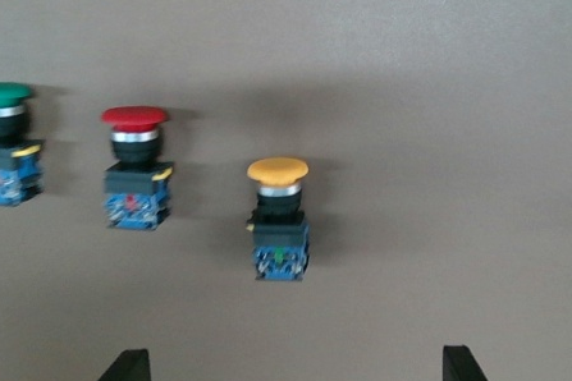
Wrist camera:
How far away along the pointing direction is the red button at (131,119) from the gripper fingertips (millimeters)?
160 millimeters.
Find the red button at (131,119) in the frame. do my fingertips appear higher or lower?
Lower.
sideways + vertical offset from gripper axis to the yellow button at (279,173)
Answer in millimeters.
19 millimeters to the left and 44 millimeters up.
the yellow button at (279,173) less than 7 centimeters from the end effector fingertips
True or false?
False.
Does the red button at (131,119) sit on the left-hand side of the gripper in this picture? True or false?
True.
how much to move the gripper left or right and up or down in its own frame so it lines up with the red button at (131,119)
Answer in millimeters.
113 millimeters to the left and 78 millimeters up.
